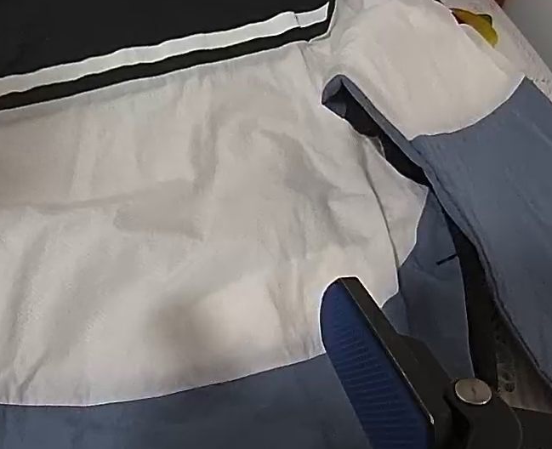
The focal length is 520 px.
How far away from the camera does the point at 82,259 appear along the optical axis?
0.204 m

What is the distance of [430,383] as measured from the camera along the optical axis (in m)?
0.087

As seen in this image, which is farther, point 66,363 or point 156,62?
point 156,62

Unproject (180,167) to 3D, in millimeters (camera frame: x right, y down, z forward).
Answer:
(-46, -28, 249)

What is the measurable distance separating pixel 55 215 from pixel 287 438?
133 millimetres

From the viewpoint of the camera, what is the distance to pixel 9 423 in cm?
16.2

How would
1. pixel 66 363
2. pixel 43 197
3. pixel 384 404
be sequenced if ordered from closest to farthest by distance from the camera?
pixel 384 404, pixel 66 363, pixel 43 197

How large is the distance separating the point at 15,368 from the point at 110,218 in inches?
3.05

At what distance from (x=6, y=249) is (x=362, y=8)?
0.842ft

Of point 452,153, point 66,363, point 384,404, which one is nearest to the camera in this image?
point 384,404

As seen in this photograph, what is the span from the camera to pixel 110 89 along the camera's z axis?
27.0 centimetres

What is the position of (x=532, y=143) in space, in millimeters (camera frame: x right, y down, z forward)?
(173, -45, 316)

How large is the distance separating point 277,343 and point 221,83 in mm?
159

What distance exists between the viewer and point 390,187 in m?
0.247

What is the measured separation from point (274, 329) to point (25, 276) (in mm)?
100

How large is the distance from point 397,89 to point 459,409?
0.216 meters

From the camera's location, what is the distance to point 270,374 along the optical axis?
0.190 meters

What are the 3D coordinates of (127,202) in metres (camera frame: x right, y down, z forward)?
(-0.066, -0.009, 0.227)

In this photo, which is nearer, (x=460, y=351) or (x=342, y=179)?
(x=460, y=351)

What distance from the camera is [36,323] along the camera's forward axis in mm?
184

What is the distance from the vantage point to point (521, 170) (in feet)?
0.974

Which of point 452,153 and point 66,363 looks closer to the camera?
point 66,363

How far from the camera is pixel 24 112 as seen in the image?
0.248 meters
